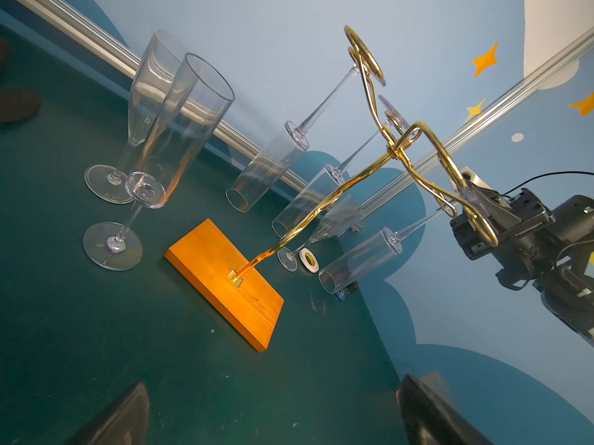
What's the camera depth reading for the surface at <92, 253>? Roughly 27.2 centimeters.
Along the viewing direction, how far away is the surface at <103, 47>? Roughly 40.2 centimeters.
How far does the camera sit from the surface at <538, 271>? Roughly 40.0 centimeters.
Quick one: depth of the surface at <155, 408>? Roughly 23.4 centimeters.
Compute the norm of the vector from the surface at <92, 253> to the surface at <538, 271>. Roughly 61.0 centimeters.
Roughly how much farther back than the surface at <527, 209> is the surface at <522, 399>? Roughly 24.6 centimeters.
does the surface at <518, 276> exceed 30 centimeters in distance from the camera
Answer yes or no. Yes.
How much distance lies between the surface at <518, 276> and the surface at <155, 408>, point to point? Roughly 52.9 centimeters.
